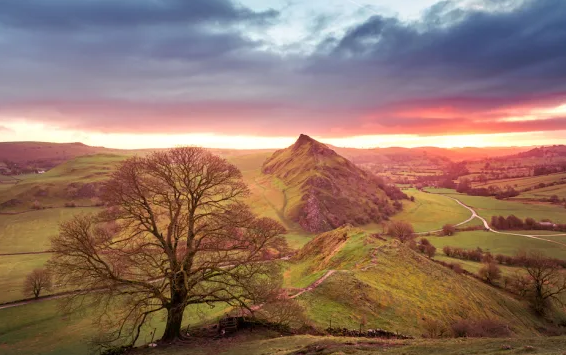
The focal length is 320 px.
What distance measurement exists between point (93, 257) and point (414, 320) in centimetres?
3526

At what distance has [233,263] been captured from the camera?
30.6 metres

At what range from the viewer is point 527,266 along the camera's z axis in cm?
7644

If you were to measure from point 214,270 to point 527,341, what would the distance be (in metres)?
24.2

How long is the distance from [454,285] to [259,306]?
34.2 m

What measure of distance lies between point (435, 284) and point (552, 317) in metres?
32.6

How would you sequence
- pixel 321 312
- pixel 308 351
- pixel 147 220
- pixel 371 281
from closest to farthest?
1. pixel 308 351
2. pixel 147 220
3. pixel 321 312
4. pixel 371 281

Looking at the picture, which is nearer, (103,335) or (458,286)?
(103,335)

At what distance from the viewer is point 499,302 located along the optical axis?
5641cm

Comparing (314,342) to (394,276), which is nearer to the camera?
(314,342)

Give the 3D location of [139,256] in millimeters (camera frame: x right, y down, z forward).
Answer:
(-13375, 7383, 29110)

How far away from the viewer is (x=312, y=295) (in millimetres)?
39510

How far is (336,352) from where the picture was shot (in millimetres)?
21385

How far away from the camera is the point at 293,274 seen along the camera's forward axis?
59555 mm

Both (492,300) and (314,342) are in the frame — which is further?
(492,300)

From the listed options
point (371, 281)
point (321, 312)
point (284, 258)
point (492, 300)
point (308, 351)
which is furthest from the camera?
point (284, 258)

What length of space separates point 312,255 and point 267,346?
42.6 meters

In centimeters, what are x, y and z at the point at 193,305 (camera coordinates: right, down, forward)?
(-1418, 2027, 4961)

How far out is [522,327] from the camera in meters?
50.3

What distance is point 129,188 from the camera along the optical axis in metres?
28.2

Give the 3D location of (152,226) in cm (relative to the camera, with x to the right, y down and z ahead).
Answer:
(-1268, 478, 3035)

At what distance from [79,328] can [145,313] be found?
3311cm

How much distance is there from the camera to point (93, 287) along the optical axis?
26221 millimetres
